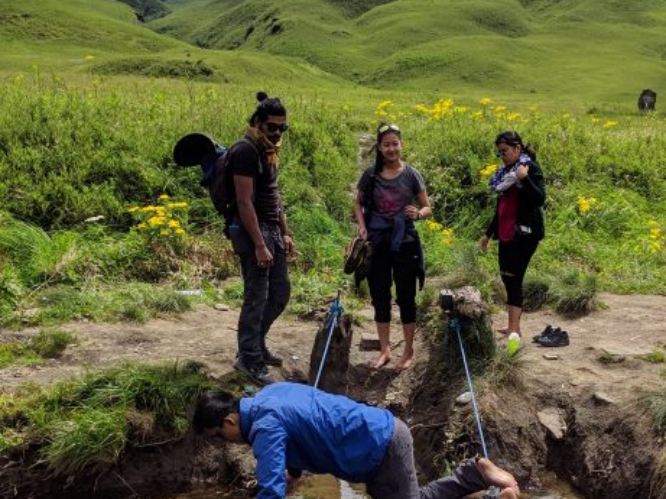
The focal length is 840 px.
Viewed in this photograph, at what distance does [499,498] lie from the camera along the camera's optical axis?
629cm

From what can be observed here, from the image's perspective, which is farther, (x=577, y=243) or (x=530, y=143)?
(x=530, y=143)

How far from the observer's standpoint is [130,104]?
2061 cm

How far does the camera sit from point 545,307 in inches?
489

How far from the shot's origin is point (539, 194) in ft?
33.8

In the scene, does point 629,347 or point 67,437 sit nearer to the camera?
point 67,437

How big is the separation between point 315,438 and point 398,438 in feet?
2.10

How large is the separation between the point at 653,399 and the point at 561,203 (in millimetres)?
10021

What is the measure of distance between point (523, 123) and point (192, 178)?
9.81 m

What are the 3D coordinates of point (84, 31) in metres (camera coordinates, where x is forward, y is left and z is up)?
(70.89, 18.99, 16.74)

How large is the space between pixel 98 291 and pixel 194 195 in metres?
4.38

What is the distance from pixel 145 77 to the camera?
4127 cm

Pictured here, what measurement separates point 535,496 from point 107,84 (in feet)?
75.9

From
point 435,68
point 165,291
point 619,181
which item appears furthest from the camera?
point 435,68

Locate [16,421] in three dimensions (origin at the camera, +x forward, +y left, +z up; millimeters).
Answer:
(8810, 3139, -1750)

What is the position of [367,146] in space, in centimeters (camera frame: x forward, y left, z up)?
(2094, -90, 246)

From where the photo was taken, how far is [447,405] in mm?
9255

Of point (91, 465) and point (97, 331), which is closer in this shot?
point (91, 465)

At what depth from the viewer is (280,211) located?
9331 millimetres

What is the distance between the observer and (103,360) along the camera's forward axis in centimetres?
1021

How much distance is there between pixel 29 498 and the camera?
8.40 metres

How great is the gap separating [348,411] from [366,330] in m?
5.07

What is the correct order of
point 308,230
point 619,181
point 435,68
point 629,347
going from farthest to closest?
point 435,68
point 619,181
point 308,230
point 629,347
